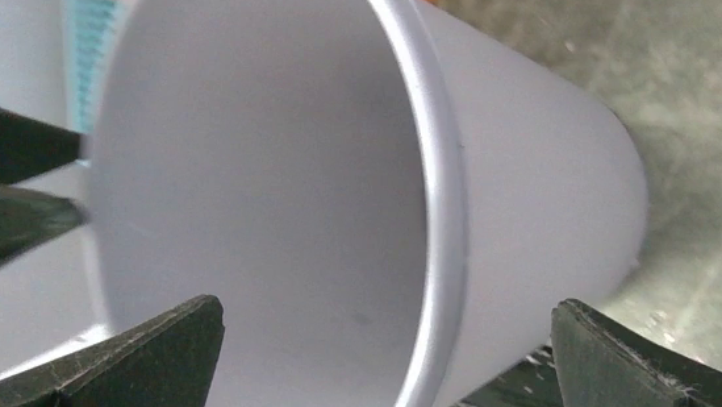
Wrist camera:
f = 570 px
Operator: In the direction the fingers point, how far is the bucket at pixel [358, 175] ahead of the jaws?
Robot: 20.0 cm.
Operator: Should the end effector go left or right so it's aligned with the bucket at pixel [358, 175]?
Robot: Left.
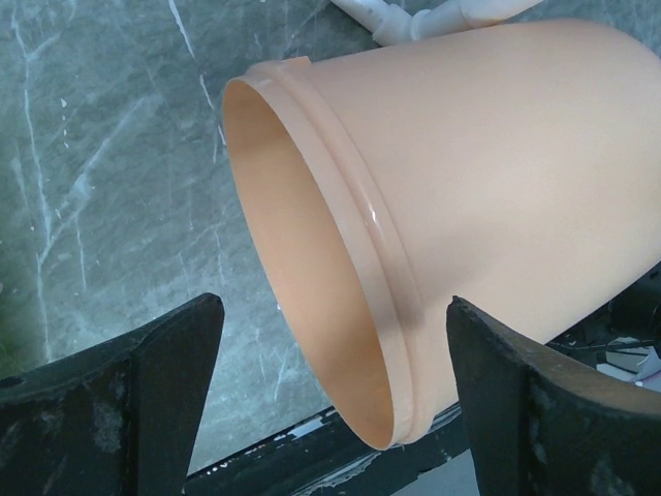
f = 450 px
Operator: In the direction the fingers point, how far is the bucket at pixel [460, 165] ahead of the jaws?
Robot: 7.0 cm.
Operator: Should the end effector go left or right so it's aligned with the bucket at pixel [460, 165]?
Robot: Right.
